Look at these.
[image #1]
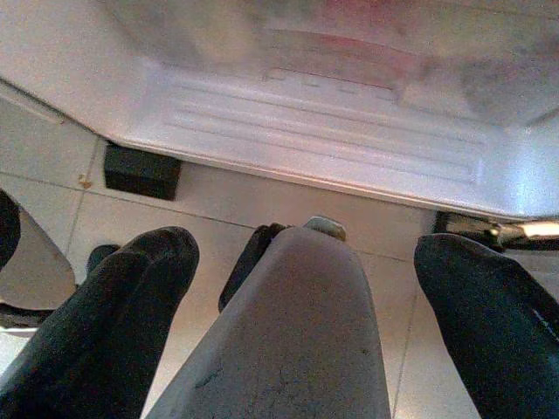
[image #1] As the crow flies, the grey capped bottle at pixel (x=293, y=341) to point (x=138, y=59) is 45.6 cm.
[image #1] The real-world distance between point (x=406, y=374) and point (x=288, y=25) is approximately 50.6 cm.
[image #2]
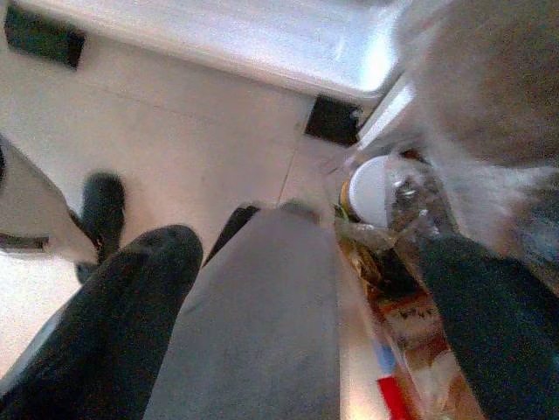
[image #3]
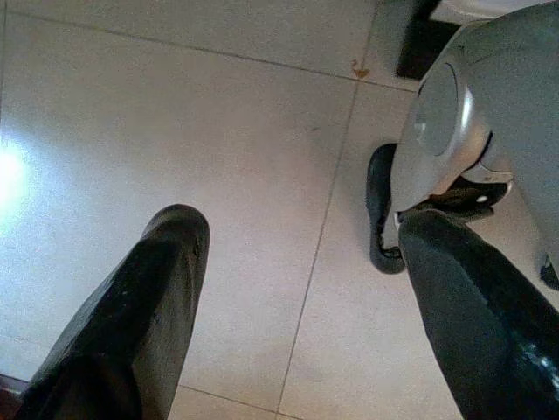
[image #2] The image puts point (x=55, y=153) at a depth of 58.9 cm.
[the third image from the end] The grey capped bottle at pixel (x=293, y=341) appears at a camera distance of 9.7 cm.
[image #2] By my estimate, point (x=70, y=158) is 58.7 cm from the camera.
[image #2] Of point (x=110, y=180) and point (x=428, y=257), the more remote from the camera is point (x=110, y=180).
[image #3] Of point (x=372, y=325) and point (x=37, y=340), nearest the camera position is point (x=372, y=325).
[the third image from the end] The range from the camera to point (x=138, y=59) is 44.9 cm.
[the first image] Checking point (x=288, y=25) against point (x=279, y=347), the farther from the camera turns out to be point (x=288, y=25).
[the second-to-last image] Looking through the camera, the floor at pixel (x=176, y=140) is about 58.7 cm away.
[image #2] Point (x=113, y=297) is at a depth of 6.5 cm.
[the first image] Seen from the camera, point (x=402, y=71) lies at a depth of 40.3 cm.
